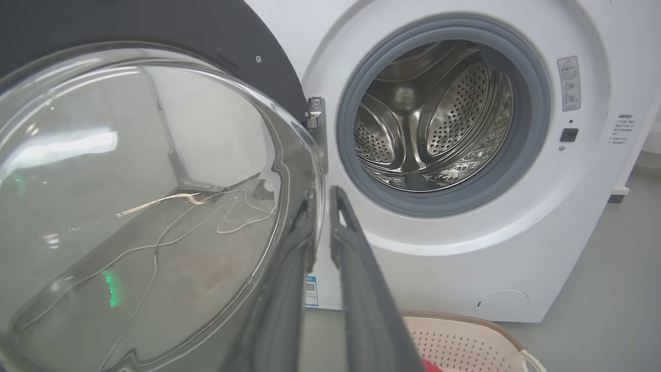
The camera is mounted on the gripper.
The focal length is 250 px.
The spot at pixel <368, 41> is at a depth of thirty-eight centimetres.
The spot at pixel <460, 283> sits fifty-five centimetres from the camera.
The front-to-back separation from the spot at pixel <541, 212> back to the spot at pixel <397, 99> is thirty-two centimetres.
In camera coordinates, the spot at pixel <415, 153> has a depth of eighty-five centimetres.
